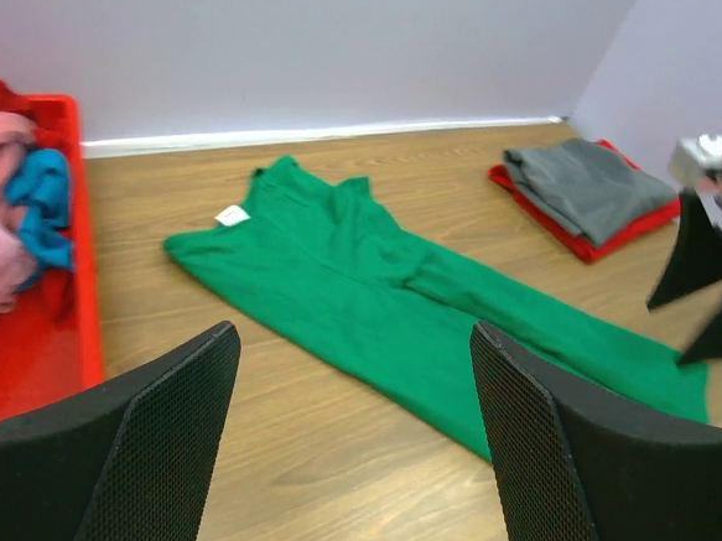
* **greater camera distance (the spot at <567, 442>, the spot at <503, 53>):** The spot at <503, 53>
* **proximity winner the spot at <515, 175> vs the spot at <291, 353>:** The spot at <291, 353>
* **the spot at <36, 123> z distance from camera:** 52.8 cm
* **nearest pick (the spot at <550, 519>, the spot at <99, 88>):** The spot at <550, 519>
